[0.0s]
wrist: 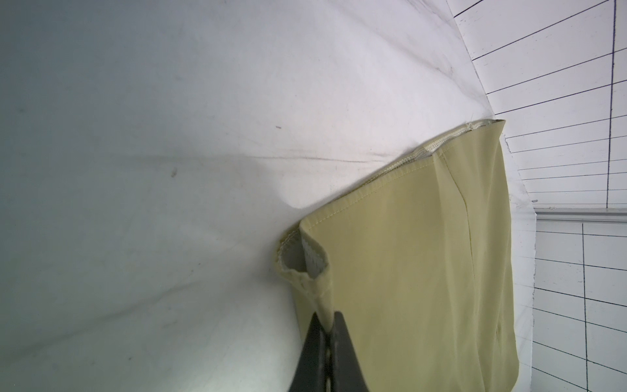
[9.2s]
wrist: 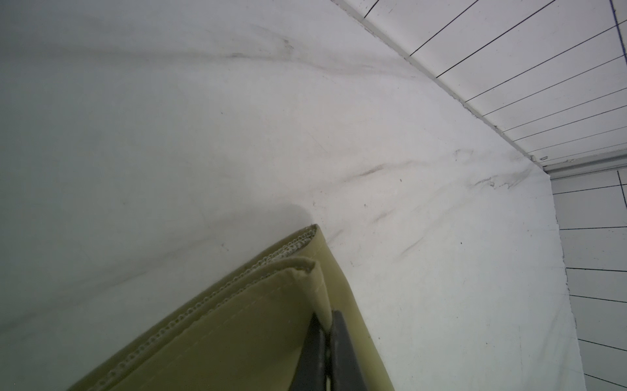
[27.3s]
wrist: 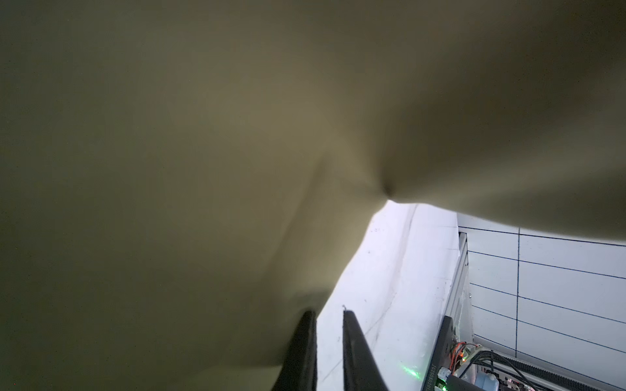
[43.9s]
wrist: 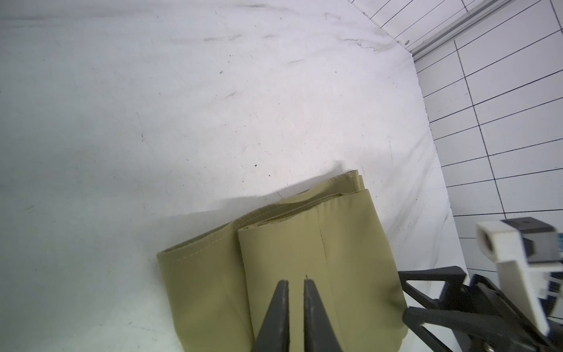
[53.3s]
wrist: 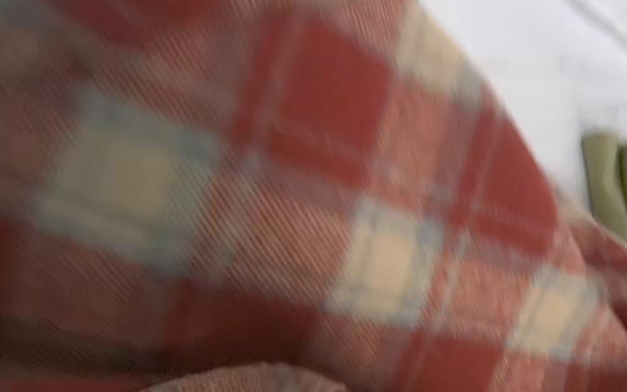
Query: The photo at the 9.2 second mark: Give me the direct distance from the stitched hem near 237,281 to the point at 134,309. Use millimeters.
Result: 41
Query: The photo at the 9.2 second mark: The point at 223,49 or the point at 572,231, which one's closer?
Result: point at 223,49
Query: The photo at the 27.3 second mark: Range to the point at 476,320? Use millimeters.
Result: 523
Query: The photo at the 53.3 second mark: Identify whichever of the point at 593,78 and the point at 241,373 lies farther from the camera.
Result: point at 593,78
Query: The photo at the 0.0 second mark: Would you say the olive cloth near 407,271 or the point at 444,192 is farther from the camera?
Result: point at 444,192
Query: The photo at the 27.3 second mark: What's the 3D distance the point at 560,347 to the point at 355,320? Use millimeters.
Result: 609
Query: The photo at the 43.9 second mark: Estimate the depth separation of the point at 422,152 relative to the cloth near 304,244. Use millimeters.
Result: 263
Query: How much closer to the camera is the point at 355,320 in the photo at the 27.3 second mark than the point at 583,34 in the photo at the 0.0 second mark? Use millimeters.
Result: 203
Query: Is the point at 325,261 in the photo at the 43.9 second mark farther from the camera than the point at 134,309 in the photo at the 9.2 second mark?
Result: yes
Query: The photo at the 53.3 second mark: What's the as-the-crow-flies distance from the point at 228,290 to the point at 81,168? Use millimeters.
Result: 60
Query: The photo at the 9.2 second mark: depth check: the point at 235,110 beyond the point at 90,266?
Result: yes
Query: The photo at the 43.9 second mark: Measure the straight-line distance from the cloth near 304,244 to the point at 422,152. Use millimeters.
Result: 402
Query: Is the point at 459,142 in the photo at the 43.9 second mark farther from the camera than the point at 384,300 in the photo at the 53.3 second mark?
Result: yes
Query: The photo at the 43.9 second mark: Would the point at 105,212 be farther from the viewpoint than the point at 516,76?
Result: no
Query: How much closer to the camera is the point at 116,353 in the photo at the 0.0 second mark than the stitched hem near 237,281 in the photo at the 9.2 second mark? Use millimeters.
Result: 34
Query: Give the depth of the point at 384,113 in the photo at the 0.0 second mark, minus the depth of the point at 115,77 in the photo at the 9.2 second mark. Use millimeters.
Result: 70
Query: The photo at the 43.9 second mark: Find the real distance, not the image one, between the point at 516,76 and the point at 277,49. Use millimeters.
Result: 611
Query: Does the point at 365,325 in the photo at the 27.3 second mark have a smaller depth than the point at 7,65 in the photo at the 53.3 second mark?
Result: yes
